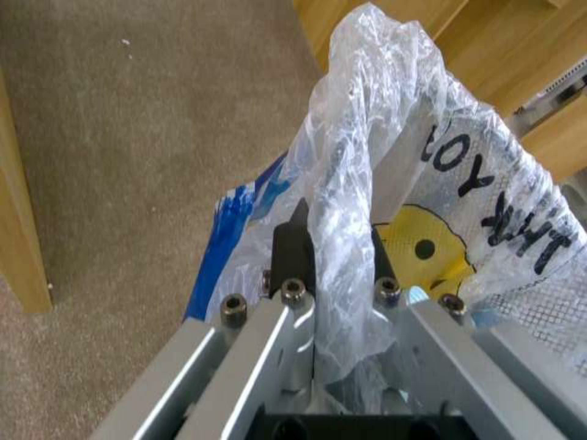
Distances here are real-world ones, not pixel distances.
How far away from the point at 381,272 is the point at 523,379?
4.5 centimetres

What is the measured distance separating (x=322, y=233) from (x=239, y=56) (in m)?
0.667

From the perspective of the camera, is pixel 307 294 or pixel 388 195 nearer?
pixel 307 294

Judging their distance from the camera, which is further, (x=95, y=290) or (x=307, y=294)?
(x=95, y=290)

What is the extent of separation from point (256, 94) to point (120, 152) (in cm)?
30.7

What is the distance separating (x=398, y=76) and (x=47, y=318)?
1.473ft

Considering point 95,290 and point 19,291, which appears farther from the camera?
point 95,290

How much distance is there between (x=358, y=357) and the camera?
0.322 feet

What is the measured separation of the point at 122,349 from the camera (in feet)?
1.317

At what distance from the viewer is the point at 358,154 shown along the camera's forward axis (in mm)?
115

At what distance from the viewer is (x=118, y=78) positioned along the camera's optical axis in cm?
53.1

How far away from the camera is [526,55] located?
964 millimetres

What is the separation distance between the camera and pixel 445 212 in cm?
21.7

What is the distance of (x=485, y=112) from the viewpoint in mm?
181

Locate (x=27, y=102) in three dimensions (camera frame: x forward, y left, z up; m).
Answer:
(0.445, 0.394, 0.129)

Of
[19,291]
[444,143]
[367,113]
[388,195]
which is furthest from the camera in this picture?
[19,291]

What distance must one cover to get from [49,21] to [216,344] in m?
0.626

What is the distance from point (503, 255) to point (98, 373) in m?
0.452

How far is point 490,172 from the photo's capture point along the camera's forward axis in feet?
0.640

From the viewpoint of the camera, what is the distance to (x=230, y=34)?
0.695m

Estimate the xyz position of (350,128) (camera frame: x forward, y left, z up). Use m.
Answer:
(0.116, -0.022, 0.026)

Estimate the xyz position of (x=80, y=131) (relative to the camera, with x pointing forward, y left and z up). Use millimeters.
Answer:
(470, 334, 102)

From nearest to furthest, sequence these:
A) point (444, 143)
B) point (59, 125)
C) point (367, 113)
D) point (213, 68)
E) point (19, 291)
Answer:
point (367, 113), point (444, 143), point (19, 291), point (59, 125), point (213, 68)
